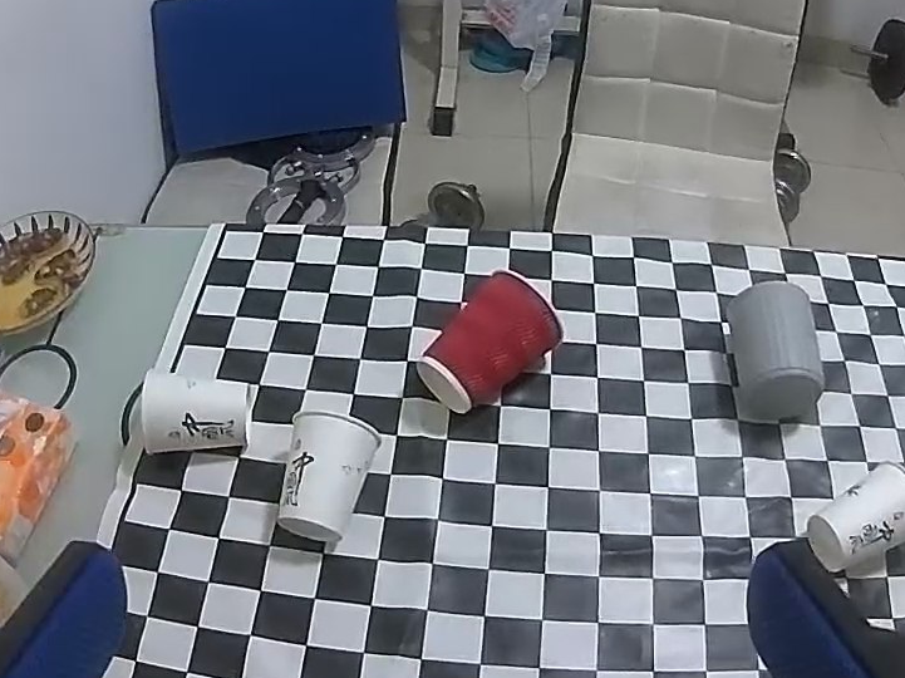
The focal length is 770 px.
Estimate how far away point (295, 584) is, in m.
0.596
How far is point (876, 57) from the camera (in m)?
2.361
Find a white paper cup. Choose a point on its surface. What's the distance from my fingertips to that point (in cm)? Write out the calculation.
Where the fingertips would meet: pixel (429, 523), depth ≈ 13.1 cm
White paper cup: pixel (334, 447), depth ≈ 60.6 cm
Ahead = object depth - fingertip depth = 60.6 - 13.1 = 47.5 cm
Right of the fingertips ≈ -7.6 cm
Down from the fingertips ≈ 6.5 cm
Total distance = √(ahead² + right² + down²) = √(47.5² + (-7.6)² + 6.5²) = 48.5 cm
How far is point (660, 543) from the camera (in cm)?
61.3
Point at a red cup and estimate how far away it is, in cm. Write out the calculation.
Location: (501, 334)
Edges: (436, 396), (538, 294)
Size in the image = √((538 - 436)² + (396 - 294)²) = 144 px
Real size ≈ 12.7 cm
Distance from the camera = focal length × real size / size in the image = 770 × 12.7 / 144 = 67.9 cm
